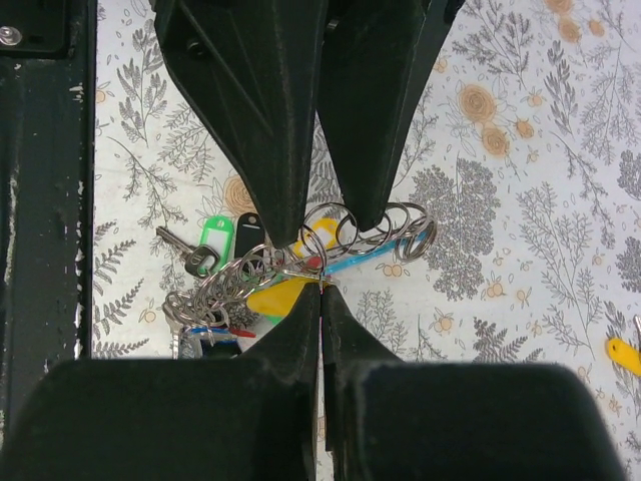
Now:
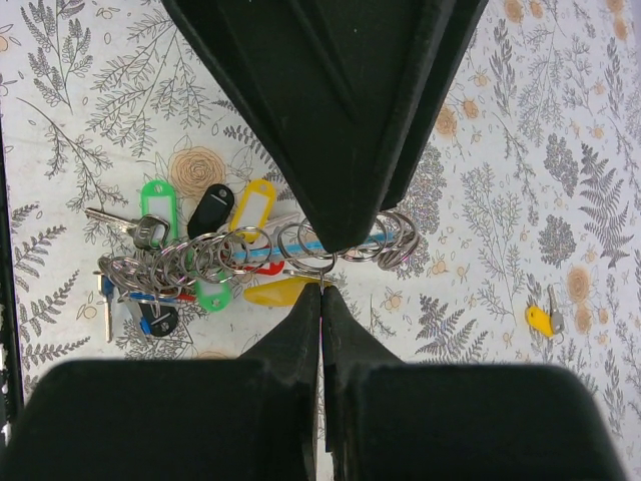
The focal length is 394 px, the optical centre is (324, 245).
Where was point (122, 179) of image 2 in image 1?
[184, 201]
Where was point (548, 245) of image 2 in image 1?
[630, 270]
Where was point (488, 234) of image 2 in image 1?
[552, 257]
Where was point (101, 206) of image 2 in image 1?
[165, 224]
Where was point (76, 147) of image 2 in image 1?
[149, 174]
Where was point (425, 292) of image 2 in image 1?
[479, 315]
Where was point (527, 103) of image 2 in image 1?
[592, 121]
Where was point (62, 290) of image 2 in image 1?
[129, 295]
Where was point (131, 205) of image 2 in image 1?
[190, 223]
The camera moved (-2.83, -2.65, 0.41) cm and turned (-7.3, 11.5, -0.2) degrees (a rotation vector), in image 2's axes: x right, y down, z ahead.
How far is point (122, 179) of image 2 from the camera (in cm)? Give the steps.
Match in image 1: (184, 201)
Lens distortion: small
With the camera's turn undone = (184, 201) rotated by (7.3, -11.5, 0.2) degrees = (82, 141)
Disparity in x = 82 − 122 = -40 px
Pixels from centre = 82 − 324 = -242 px
Depth = (focal length × move right − pixels from centre × move ahead) ÷ disparity = (394 × (-2.83) − (-242) × 0.41) ÷ (-40) = (-1115.02 − (-99.22)) ÷ (-40) = -1015.8 ÷ (-40) = 25.4 cm
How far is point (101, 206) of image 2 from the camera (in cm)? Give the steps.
Match in image 1: (165, 224)
Lens distortion: small
With the camera's turn undone = (165, 224) rotated by (7.3, -11.5, 0.2) degrees = (60, 167)
Disparity in x = 60 − 101 = -41 px
Pixels from centre = 60 − 324 = -264 px
Depth = (focal length × move right − pixels from centre × move ahead) ÷ disparity = (394 × (-2.83) − (-264) × 0.41) ÷ (-41) = (-1115.02 − (-108.24)) ÷ (-41) = -1006.78 ÷ (-41) = 24.6 cm
